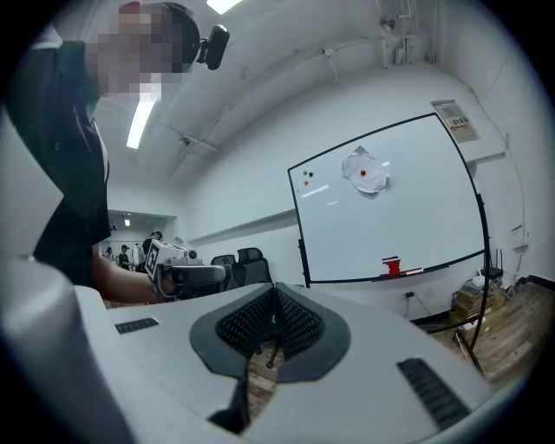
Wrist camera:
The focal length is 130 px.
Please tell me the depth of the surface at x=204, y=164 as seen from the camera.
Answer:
251 centimeters
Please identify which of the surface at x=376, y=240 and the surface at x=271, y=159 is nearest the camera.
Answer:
the surface at x=376, y=240
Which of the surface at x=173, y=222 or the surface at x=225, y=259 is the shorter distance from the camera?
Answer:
the surface at x=225, y=259
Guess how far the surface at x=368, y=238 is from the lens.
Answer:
68 centimeters
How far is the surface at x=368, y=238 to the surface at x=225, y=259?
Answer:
148 centimeters
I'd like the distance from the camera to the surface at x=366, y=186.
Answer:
69 centimeters
